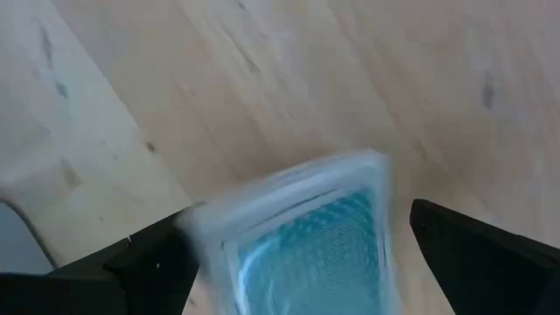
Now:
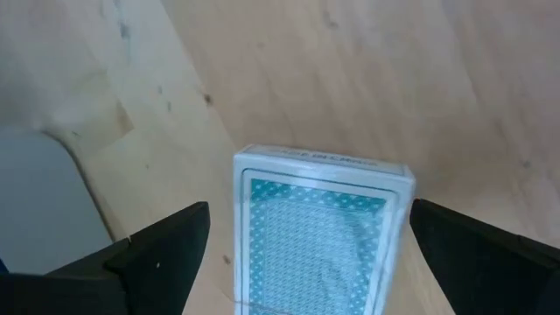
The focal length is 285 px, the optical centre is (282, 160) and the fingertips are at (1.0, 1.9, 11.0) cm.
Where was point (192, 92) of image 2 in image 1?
[135, 143]
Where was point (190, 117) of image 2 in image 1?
[136, 167]
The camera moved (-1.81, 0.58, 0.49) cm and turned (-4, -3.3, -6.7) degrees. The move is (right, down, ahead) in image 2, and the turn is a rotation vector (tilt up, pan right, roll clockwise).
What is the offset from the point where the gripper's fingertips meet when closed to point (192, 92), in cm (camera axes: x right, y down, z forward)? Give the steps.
In image 1: (135, 143)
Lens distortion: small
Corrected for the turn = (135, 143) rotated by (4, 3.3, 6.7) degrees = (158, 108)
Parallax in x = 158 - 192 = -34 px
Pixels from centre = 158 - 282 = -124 px
Depth = (focal length * move right - pixels from centre * move ahead) / parallax = (285 * (-1.81) - (-124) * 0.49) / (-34) = (-515.85 - (-60.76)) / (-34) = -455.09 / (-34) = 13.4 cm
Right of the camera = (x - centre x) * depth / focal length = (192 - 282) * 13.4 / 285 = -4.2 cm
Down from the camera = (y - centre y) * depth / focal length = (92 - 160) * 13.4 / 285 = -3.2 cm
From the fingertips = (right, down, depth) - fingertips = (-4.2, -3.2, 13.4) - (1.0, 1.9, 11.0) = (-5.2, -5.1, 2.4) cm
Would the fingertips close on that exact spot? no
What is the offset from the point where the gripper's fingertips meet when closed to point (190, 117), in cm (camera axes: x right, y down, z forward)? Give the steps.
In image 1: (136, 167)
Lens distortion: small
Corrected for the turn = (136, 167) rotated by (4, 3.3, 6.7) degrees = (157, 131)
Parallax in x = 157 - 190 = -33 px
Pixels from centre = 157 - 282 = -125 px
Depth = (focal length * move right - pixels from centre * move ahead) / parallax = (285 * (-1.81) - (-125) * 0.49) / (-33) = (-515.85 - (-61.25)) / (-33) = -454.6 / (-33) = 13.8 cm
Right of the camera = (x - centre x) * depth / focal length = (190 - 282) * 13.8 / 285 = -4.5 cm
Down from the camera = (y - centre y) * depth / focal length = (117 - 160) * 13.8 / 285 = -2.1 cm
From the fingertips = (right, down, depth) - fingertips = (-4.5, -2.1, 13.8) - (1.0, 1.9, 11.0) = (-5.5, -4.0, 2.8) cm
Would the fingertips close on that exact spot? no
